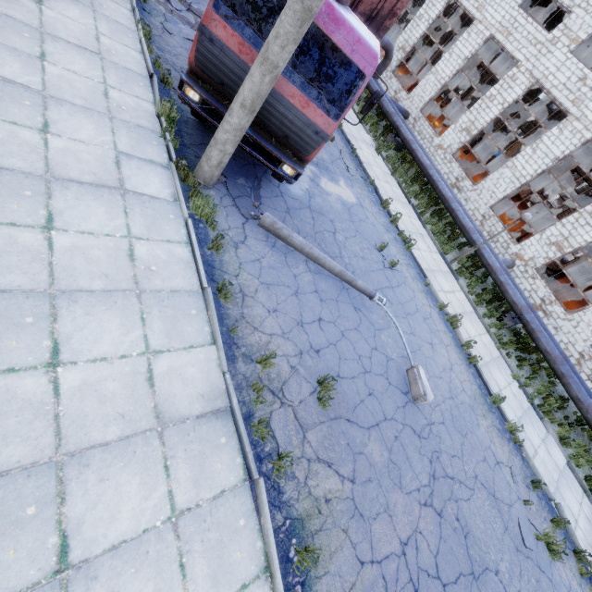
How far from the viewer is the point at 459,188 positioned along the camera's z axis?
19.2 meters

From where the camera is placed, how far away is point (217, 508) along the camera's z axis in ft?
12.1

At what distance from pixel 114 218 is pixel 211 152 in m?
2.32

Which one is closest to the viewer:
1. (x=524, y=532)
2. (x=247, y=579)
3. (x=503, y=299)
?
(x=247, y=579)

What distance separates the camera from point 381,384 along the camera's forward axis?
265 inches

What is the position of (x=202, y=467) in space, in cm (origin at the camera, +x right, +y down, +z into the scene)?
(-121, 222, 382)

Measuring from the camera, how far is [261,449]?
4.39 meters

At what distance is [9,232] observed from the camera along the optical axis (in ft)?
12.6

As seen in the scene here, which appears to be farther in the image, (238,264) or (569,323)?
(569,323)

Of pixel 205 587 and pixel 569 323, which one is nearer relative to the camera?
pixel 205 587

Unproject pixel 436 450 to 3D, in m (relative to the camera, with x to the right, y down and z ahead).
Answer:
(3.18, 3.50, 6.73)

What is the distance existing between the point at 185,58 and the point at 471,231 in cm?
1396

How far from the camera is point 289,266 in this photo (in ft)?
22.5

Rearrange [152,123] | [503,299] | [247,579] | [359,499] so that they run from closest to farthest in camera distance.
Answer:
[247,579], [359,499], [152,123], [503,299]

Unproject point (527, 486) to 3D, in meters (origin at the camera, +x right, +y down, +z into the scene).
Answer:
(6.48, 5.32, 8.28)

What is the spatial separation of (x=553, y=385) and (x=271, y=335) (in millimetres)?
15177

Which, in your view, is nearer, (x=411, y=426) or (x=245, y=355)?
(x=245, y=355)

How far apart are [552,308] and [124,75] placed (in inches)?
814

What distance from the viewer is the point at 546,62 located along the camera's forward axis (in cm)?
1595

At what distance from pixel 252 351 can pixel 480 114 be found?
71.1ft

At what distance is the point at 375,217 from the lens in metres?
11.3

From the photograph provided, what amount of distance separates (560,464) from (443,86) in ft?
73.2

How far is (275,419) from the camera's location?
4676 mm
